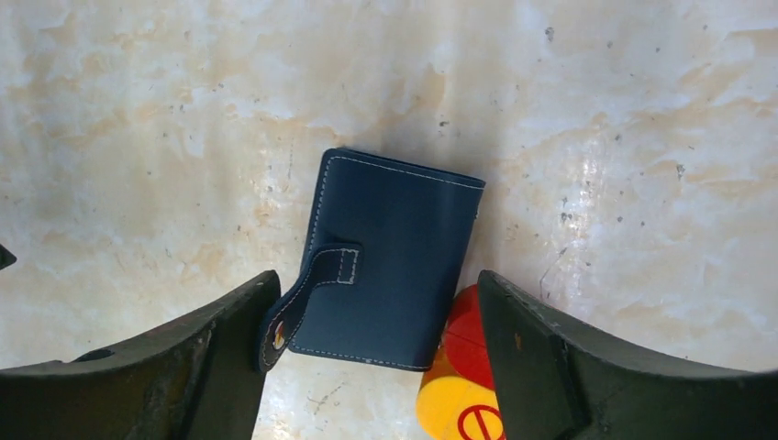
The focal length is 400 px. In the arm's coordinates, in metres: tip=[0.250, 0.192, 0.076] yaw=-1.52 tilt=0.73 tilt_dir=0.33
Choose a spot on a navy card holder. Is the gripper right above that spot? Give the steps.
Navy card holder: at (361, 312)
Going straight down, the gripper lands at: (402, 249)
Gap right in the picture ≈ -0.021 m
Gap up in the picture ≈ -0.033 m
Picture right, in the arm's axes = (cos(yaw), sin(yaw)) = (cos(-1.52), sin(-1.52)) = (0.051, -0.999)
Picture up, in the arm's axes = (-sin(yaw), cos(yaw)) = (0.999, 0.051)
Move = gap right * picture right + gap up * picture up = -0.021 * (0.051, -0.999) + (-0.033) * (0.999, 0.051) = (-0.034, 0.019) m
Target = tip + move = (0.250, 0.192) + (-0.034, 0.019) = (0.216, 0.211) m
Length of the move = sqrt((-0.034)^2 + 0.019^2) = 0.039 m
Lined up (within 0.02 m)? 0.039 >= 0.02, so no
